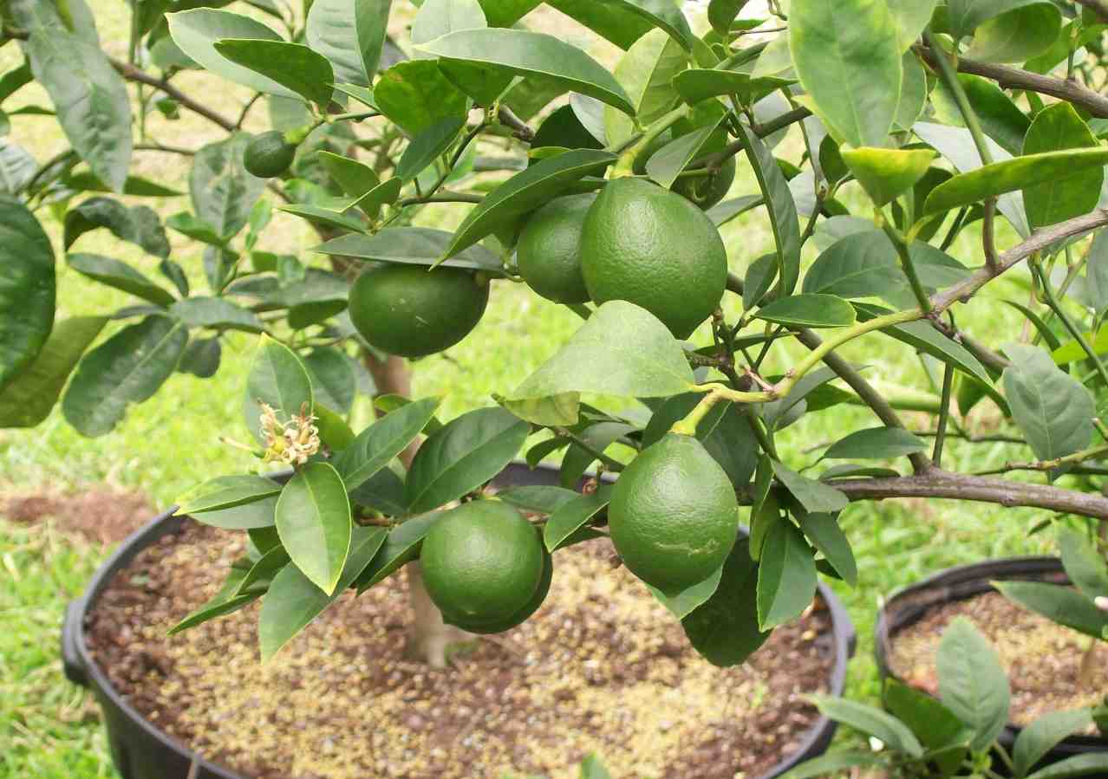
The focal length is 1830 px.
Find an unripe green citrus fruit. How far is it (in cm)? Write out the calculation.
Pixel: (653, 254)
Opposite edges: (595, 202), (714, 309)
Apparent span = sqrt((714 - 595)^2 + (309 - 202)^2) = 160 px
True span ≈ 6.7 cm
Depth = focal length * true span / apparent span = 1830 * 6.7 / 160 = 76.6 cm
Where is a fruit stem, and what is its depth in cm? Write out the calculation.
Pixel: (645, 141)
Opposite edges: (612, 173), (687, 106)
Apparent span = sqrt((687 - 612)^2 + (173 - 106)^2) = 101 px
True span ≈ 4.4 cm
Depth = focal length * true span / apparent span = 1830 * 4.4 / 101 = 79.7 cm
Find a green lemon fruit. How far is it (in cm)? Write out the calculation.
Pixel: (674, 515)
Opposite edges: (670, 593), (676, 433)
Apparent span = sqrt((676 - 670)^2 + (593 - 433)^2) = 160 px
True span ≈ 6.5 cm
Depth = focal length * true span / apparent span = 1830 * 6.5 / 160 = 74.3 cm
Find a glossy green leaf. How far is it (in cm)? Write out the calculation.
Pixel: (533, 60)
Opposite edges: (420, 47), (626, 94)
Apparent span = sqrt((626 - 420)^2 + (94 - 47)^2) = 211 px
True span ≈ 8.7 cm
Depth = focal length * true span / apparent span = 1830 * 8.7 / 211 = 75.5 cm
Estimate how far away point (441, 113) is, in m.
0.821
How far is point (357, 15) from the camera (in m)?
0.877
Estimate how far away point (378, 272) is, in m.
0.902
